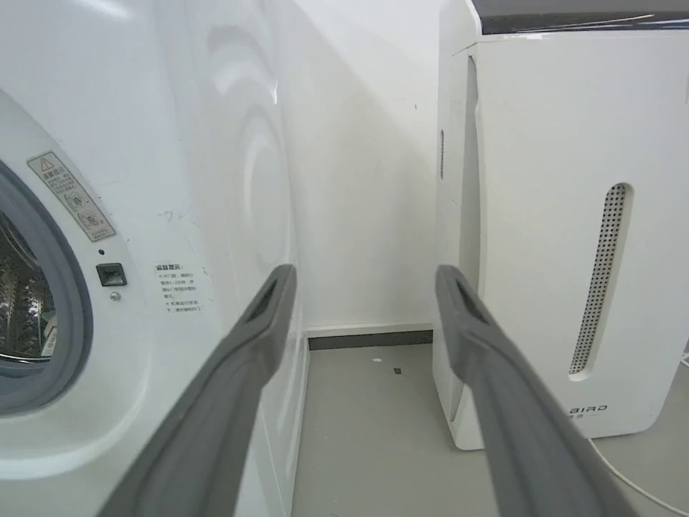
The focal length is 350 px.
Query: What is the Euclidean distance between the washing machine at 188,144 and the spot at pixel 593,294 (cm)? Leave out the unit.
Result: 54.1
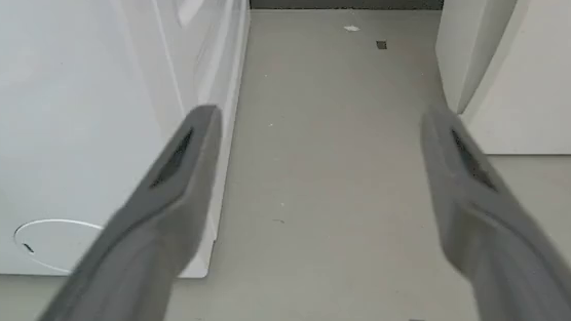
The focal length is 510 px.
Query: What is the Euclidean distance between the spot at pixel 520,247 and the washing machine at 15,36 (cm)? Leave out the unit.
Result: 30.3
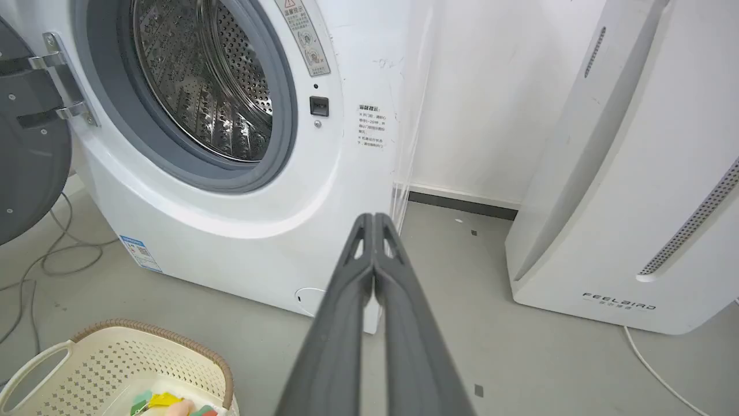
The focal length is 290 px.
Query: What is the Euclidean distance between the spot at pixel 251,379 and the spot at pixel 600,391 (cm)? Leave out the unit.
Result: 67.4
